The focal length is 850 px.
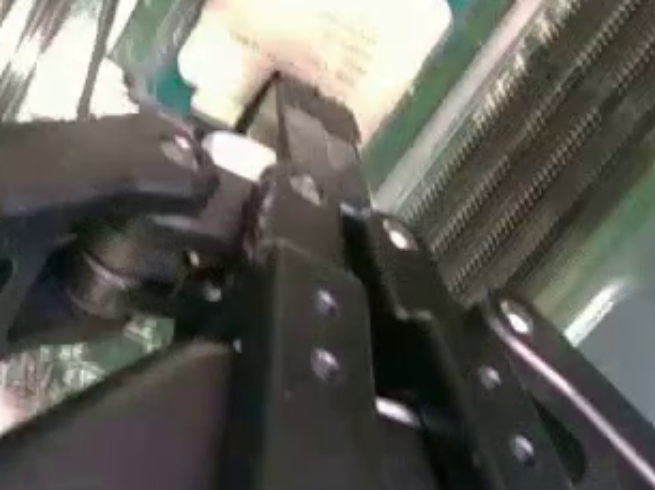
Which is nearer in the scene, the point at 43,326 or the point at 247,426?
the point at 247,426

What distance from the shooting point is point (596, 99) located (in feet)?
0.61

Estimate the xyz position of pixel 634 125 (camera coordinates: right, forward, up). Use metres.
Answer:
(0.067, 0.192, 0.027)

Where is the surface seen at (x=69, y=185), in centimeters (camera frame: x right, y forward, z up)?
(-3.0, 9.6, 0.7)

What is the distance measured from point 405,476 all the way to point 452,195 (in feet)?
0.37

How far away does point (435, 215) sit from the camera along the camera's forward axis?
0.645 feet

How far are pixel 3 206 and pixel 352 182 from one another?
0.07m

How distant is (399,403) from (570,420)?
0.02 m

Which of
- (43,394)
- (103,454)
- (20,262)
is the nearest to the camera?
(103,454)

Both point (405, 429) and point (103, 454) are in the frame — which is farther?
point (405, 429)

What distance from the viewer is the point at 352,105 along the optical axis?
172 mm

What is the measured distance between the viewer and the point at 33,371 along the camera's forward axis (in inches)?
8.13

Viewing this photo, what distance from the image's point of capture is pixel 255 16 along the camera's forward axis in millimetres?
160

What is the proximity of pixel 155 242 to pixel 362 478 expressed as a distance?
0.155ft

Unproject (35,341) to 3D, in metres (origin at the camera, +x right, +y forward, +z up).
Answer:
(-0.037, 0.106, -0.012)

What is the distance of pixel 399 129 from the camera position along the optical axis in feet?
0.60

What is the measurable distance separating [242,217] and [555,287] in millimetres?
113

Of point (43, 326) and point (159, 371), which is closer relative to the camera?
point (159, 371)

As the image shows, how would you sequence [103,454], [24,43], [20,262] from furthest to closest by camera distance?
[24,43], [20,262], [103,454]

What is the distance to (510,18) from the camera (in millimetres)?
174

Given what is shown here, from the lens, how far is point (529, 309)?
0.429 ft

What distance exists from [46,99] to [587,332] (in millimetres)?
135

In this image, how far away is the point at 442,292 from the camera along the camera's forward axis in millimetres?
123
